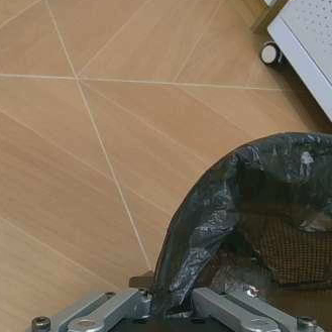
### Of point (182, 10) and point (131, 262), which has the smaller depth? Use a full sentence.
Measured from the camera, the closer of point (182, 10) and point (131, 262) is point (131, 262).

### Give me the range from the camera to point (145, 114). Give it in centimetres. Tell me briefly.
Point (145, 114) appears at a camera distance of 67.2cm.

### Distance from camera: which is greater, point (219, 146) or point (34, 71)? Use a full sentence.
Looking at point (219, 146) and point (34, 71), the one further back is point (219, 146).

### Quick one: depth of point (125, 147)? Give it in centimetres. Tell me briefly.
The depth at point (125, 147) is 60.5cm.

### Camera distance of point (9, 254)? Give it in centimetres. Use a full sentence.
As far as I can tell, point (9, 254) is 42.7cm from the camera.

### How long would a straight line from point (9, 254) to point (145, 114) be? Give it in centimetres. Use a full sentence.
The segment joining point (9, 254) and point (145, 114) has a length of 33.8cm.

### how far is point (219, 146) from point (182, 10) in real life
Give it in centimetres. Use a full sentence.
The segment joining point (182, 10) and point (219, 146) has a length of 40.6cm.

